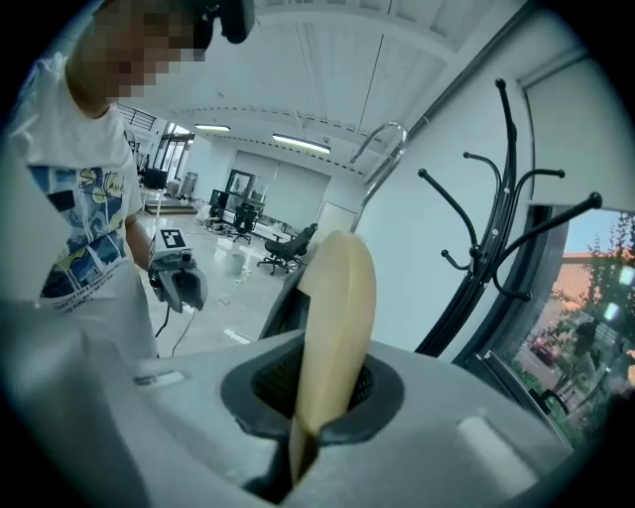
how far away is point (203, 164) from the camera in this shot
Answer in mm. 4169
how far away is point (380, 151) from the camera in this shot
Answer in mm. 2194
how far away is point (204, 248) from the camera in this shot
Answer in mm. 2599
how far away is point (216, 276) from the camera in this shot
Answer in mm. 2026
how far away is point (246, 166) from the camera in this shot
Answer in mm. 4212
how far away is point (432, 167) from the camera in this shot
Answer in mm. 947
